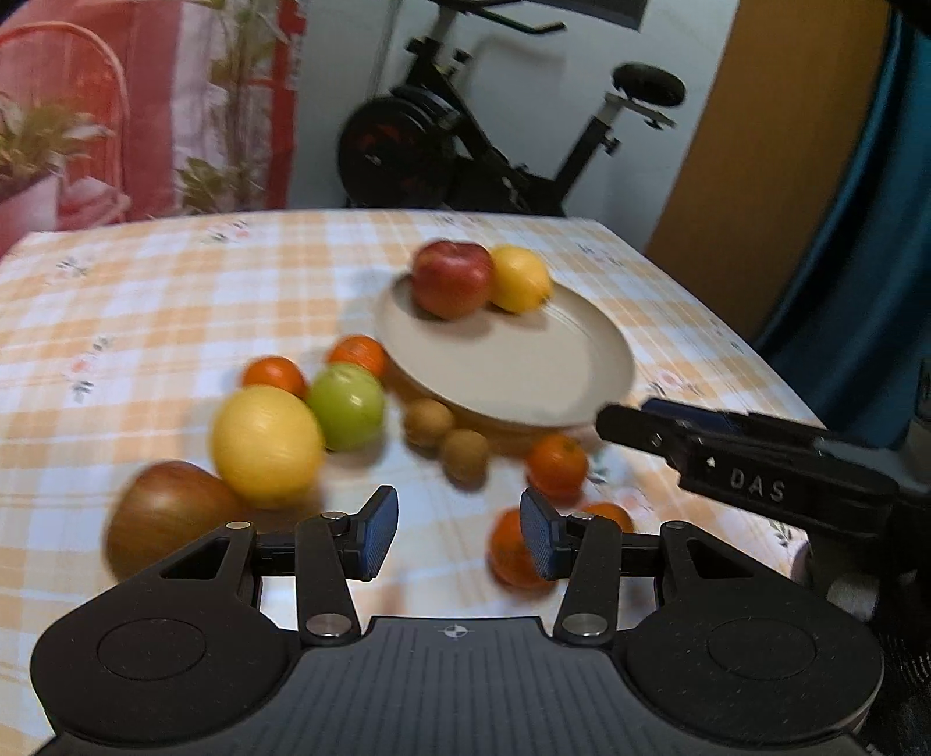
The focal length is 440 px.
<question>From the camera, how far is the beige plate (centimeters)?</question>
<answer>31.9 cm</answer>
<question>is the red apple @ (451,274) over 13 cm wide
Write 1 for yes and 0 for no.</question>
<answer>0</answer>
